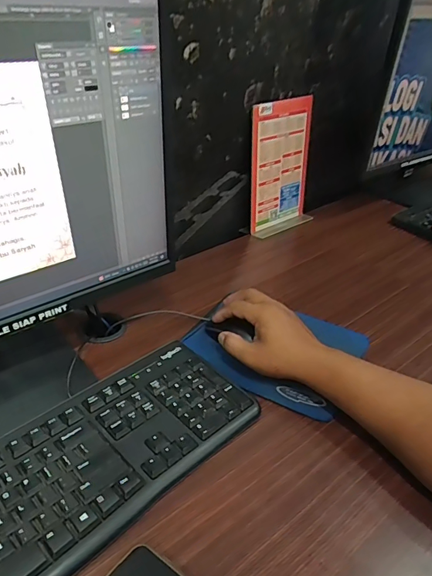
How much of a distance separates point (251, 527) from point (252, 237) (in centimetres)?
57.0

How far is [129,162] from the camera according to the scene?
0.458 metres

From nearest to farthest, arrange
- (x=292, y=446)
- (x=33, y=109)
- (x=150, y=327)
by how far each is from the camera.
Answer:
(x=33, y=109), (x=292, y=446), (x=150, y=327)

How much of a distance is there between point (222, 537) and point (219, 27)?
2.083 ft

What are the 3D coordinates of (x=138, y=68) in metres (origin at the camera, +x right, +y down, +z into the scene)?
(-0.073, -0.198, 0.426)

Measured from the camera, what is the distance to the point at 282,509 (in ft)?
1.165

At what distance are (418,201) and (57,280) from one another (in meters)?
0.886

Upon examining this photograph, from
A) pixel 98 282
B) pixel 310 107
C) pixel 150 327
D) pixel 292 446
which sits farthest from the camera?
pixel 310 107

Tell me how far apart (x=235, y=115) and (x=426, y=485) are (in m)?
0.595

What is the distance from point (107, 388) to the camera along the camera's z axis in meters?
0.437

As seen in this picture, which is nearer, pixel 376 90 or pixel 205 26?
pixel 205 26

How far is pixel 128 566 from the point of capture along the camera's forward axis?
290 millimetres

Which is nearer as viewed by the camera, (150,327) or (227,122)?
(150,327)

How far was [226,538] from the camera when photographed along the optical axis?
1.074 ft

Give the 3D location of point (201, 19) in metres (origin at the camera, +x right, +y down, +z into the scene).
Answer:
(-0.019, -0.339, 0.608)

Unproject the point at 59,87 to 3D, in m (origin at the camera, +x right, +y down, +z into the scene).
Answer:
(-0.133, -0.165, 0.384)

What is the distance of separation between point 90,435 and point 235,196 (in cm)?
53.9

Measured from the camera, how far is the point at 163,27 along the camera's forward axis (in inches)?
22.83

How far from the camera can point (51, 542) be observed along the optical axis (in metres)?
0.300

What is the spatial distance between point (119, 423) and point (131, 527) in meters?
0.102

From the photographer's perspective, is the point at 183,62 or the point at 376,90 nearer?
the point at 183,62

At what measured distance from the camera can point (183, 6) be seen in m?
0.586

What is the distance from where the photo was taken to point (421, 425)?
37.1 centimetres
